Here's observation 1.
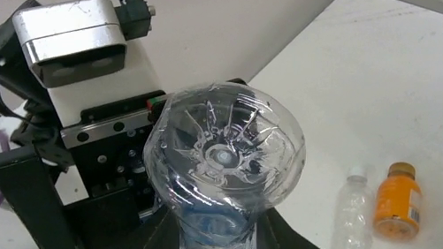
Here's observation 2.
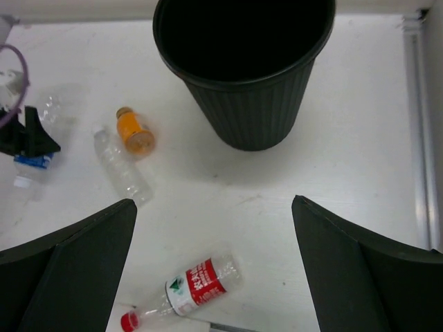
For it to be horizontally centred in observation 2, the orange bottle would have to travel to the right.
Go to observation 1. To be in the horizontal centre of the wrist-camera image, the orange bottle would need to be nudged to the left.
